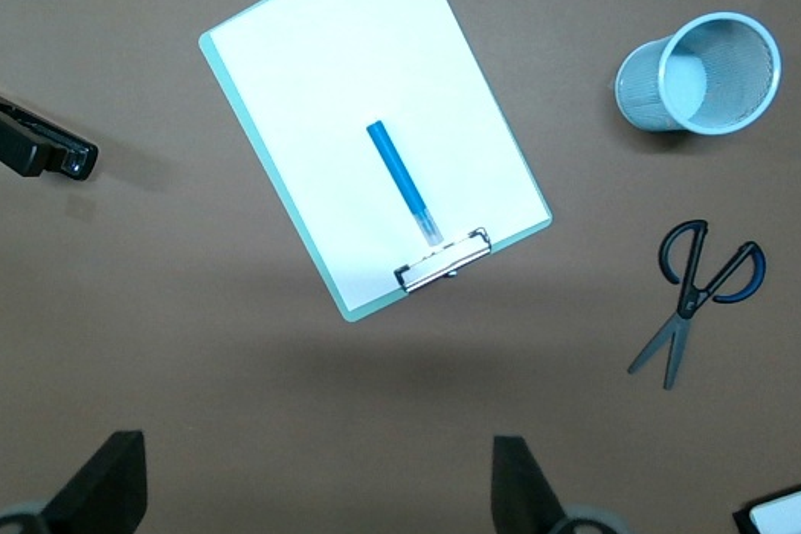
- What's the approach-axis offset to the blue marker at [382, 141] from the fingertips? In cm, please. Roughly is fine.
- Approx. 40 centimeters.
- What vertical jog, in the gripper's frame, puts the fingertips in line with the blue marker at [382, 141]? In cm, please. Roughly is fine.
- Up: 10 centimeters.
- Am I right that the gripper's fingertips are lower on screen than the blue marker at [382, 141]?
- Yes.
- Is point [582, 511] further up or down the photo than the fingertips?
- Down.
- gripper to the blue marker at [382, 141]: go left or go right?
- Right.
